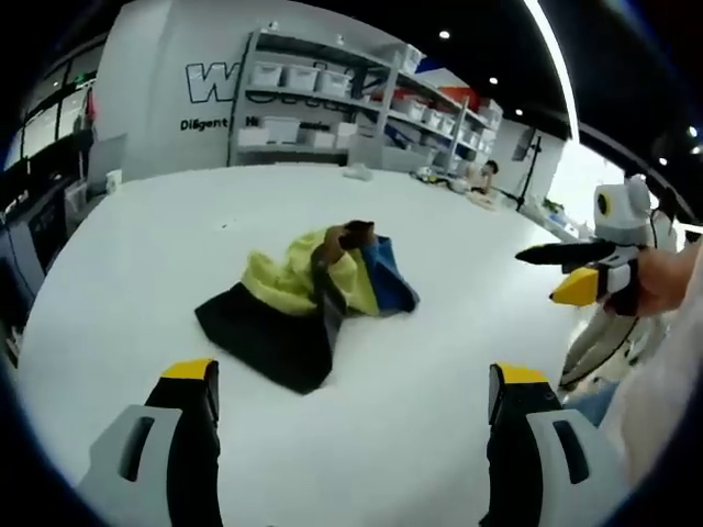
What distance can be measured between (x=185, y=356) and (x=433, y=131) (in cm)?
344.5

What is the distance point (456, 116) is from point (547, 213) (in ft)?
7.393

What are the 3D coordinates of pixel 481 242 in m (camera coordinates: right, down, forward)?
(0.393, -0.068, 0.655)

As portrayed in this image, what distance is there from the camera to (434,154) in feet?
10.294

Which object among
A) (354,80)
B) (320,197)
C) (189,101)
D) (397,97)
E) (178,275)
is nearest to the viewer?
(178,275)

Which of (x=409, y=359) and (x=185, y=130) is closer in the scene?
(x=409, y=359)

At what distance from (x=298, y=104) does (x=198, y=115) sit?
1.148 m

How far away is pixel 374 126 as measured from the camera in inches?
111.49

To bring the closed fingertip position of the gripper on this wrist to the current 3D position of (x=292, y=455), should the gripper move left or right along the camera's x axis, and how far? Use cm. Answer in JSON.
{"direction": "left", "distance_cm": 5.1}

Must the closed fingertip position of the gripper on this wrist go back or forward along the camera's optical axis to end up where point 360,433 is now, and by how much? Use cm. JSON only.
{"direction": "forward", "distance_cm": 4.7}

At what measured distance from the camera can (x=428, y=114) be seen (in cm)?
259.7

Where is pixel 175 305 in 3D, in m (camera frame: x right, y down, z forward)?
(-0.235, 0.055, 0.233)

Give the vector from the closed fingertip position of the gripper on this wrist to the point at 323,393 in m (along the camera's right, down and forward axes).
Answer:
(-0.029, 0.076, 0.076)

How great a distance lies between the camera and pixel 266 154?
2203 millimetres

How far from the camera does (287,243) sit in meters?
0.414

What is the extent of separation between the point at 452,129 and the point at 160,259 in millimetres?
3864

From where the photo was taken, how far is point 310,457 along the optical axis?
143 mm

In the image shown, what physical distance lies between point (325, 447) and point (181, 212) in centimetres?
55.9

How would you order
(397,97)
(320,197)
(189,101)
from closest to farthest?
(320,197)
(189,101)
(397,97)

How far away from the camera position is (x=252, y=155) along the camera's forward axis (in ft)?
6.942

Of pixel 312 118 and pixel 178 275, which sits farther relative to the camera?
pixel 312 118

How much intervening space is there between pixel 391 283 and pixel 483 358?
171 millimetres

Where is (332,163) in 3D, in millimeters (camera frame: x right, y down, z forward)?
(-297, -1247, 2699)

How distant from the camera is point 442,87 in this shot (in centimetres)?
309.0

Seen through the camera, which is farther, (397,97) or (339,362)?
(397,97)

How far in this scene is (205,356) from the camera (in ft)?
0.644

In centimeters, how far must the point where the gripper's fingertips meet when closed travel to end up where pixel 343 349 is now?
13.5
